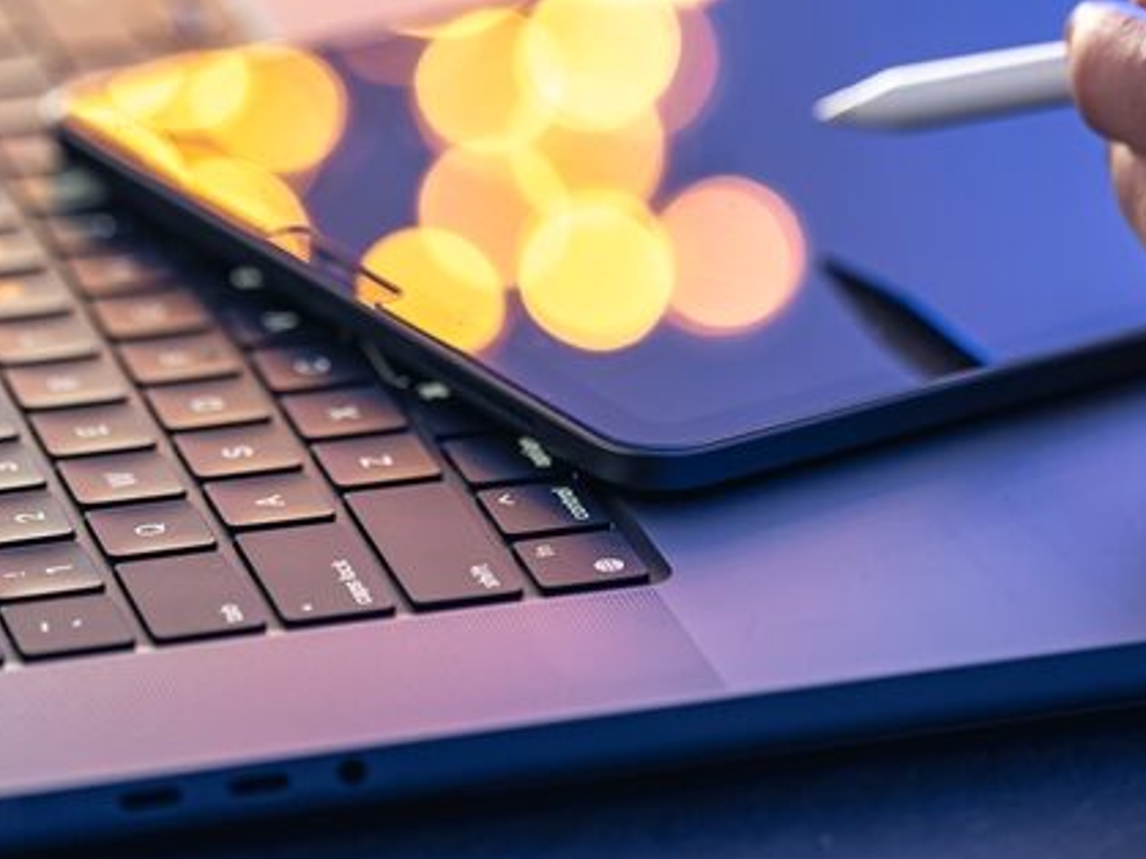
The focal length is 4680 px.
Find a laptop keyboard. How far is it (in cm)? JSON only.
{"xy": [53, 340], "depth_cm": 64.6}
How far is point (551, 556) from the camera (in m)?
0.59
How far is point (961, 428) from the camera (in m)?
0.62
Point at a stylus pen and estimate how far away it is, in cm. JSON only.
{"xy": [1051, 64], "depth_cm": 65.4}
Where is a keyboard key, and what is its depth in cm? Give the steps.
Location: (436, 545)
Edge pixels: (359, 493), (515, 597)
Apparent size = sqrt((515 - 359)^2 + (597 - 493)^2) = 187 px
Actual size ≈ 2.4 cm
Distance = focal length * actual size / apparent size = 4680 * 2.4 / 187 = 60.1 cm
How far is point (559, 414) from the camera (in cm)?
61.0
